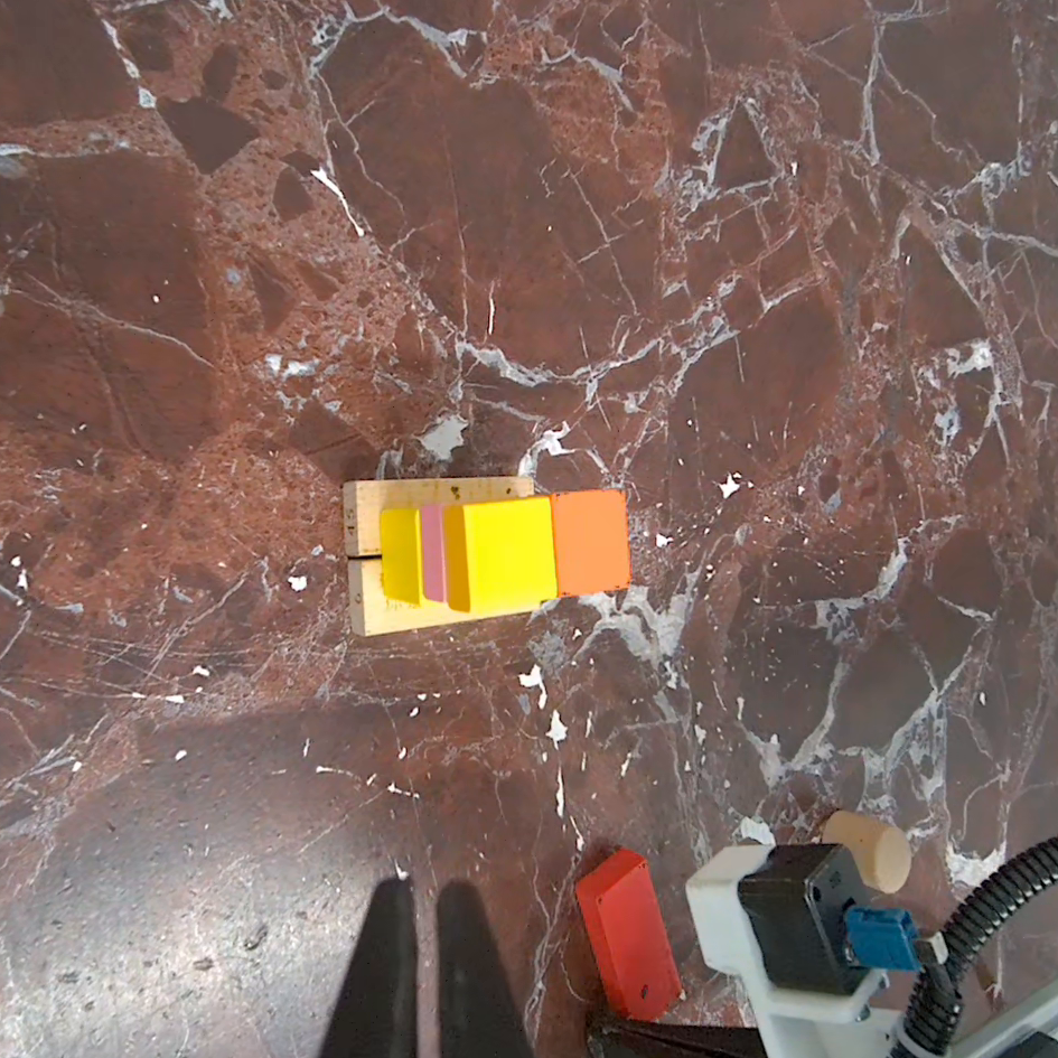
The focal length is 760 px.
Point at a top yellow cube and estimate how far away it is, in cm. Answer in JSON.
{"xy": [497, 536], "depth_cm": 22.0}
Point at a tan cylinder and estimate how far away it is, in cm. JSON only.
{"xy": [879, 844], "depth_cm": 36.8}
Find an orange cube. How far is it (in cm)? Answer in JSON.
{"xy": [588, 513], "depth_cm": 23.5}
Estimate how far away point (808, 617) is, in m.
0.393
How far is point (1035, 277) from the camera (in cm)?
50.6
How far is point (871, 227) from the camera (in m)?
0.427
